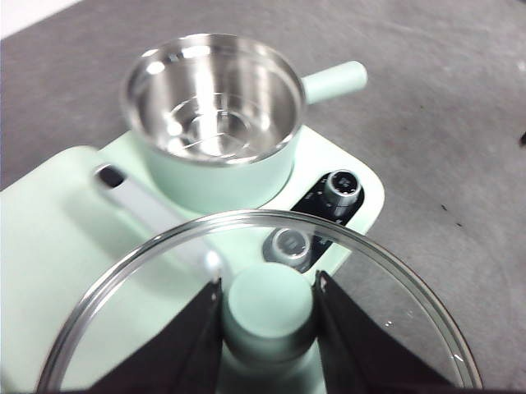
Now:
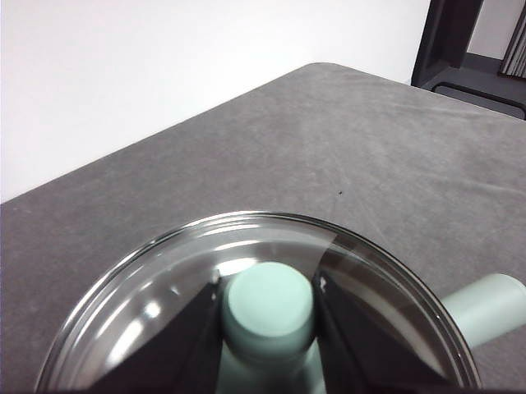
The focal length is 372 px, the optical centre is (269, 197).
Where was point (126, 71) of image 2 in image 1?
out of view
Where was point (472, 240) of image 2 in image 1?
[377, 66]
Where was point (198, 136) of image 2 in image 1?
out of view
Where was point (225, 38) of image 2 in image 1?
out of view
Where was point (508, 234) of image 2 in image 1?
[404, 63]
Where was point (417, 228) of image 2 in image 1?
[340, 57]
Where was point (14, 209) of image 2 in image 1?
[36, 34]
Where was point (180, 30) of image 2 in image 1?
out of view
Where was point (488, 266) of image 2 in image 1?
[382, 83]
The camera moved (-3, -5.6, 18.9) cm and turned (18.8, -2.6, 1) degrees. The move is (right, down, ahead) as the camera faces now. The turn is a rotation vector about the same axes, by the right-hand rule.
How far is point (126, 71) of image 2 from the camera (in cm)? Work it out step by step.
In image 1: out of view, so can't triangulate
Depth by eye ≈ 48.8 cm
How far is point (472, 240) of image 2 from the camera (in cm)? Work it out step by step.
In image 1: (377, 66)
Lens distortion: small
Corrected for the turn = (377, 66) rotated by (-18.8, 2.6, -1) degrees = (388, 190)
Shift in x = 388 − 472 = -84 px
Pixels from centre = 388 − 269 = 119 px
Depth = (focal length × move right − pixels from centre × move ahead) / shift = (372 × (-3) − 119 × 18.9) / (-84) = (-1116 − 2249.1) / (-84) = -3365.1 / (-84) = 40.1 cm
